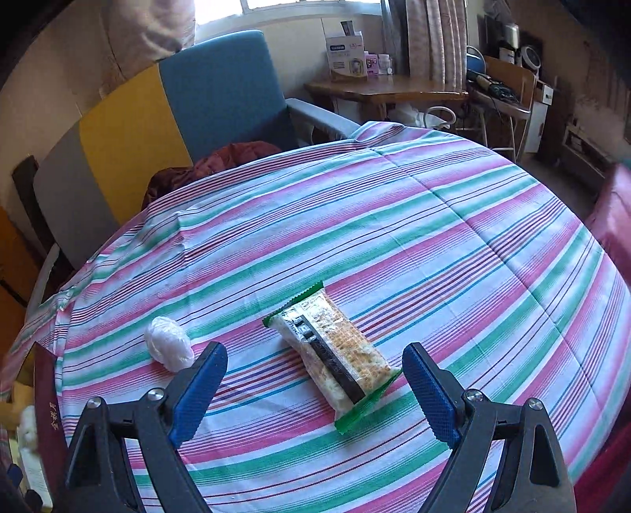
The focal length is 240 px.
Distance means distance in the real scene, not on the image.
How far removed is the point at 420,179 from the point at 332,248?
0.589 feet

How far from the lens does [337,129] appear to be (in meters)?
0.48

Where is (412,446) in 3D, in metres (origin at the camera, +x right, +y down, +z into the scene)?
(0.069, 0.120, 0.129)

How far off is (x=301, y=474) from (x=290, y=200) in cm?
30.4

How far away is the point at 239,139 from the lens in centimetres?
70.6

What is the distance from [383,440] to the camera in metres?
0.14

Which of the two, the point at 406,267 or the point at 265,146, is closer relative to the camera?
the point at 406,267

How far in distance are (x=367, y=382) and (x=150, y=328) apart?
7.74 inches

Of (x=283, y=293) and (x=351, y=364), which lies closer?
(x=351, y=364)

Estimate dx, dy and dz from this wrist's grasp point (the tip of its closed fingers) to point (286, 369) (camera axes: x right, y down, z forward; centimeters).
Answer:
(-2.3, 3.8, 5.5)

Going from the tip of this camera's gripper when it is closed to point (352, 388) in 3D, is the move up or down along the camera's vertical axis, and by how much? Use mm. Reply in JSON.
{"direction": "down", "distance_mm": 36}

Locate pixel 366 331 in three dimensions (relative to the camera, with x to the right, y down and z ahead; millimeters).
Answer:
(43, 45, 193)

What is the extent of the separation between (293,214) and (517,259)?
0.28 metres

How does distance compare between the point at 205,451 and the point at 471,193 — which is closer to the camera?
the point at 205,451

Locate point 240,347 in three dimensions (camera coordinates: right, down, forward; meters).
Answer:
(-0.065, 0.063, 0.202)

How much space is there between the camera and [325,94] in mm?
739

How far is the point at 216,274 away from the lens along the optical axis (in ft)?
0.84

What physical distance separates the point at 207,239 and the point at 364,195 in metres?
0.21

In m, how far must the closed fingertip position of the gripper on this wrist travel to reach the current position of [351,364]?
0.04

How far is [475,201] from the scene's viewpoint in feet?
0.87

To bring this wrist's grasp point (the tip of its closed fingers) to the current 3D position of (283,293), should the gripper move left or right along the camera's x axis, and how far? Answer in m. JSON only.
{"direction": "left", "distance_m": 0.030}

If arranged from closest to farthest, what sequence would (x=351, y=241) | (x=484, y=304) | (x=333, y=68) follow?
(x=484, y=304)
(x=351, y=241)
(x=333, y=68)

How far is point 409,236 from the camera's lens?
24.5 cm

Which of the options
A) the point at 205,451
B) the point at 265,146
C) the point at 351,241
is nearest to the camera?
the point at 205,451

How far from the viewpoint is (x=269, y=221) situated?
0.955 feet

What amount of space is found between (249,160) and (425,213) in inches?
19.81

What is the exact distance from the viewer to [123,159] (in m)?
0.57
